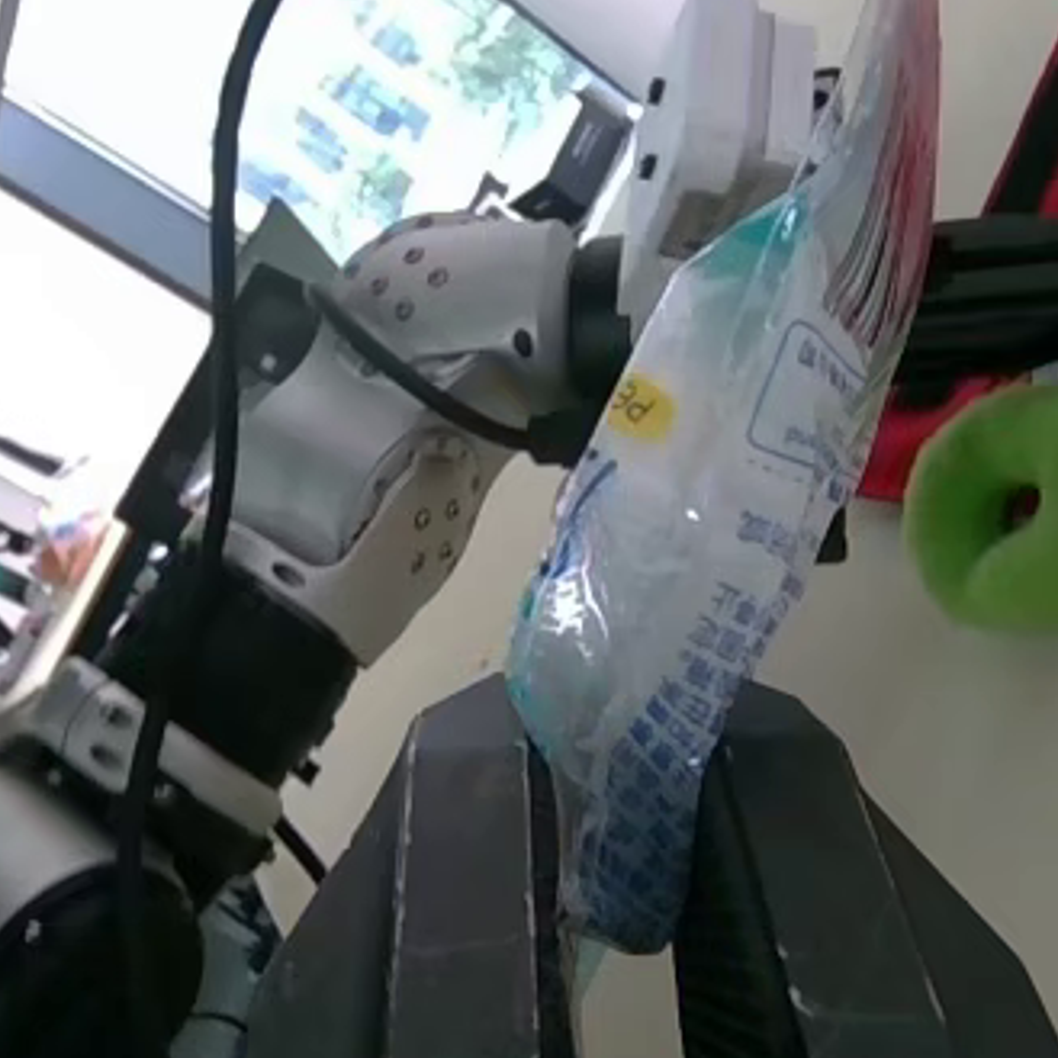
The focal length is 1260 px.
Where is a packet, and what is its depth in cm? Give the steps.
Pixel: (744, 483)
Opposite edges: (633, 355), (871, 453)
Size in the image = sqrt((871 - 633)^2 + (453 - 355)^2) = 257 px
Real size: about 1.6 cm
Distance = focal length * real size / size in the image = 1260 * 1.6 / 257 = 7.8 cm
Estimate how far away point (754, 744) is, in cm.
7.6
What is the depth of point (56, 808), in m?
0.317
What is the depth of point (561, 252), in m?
0.328
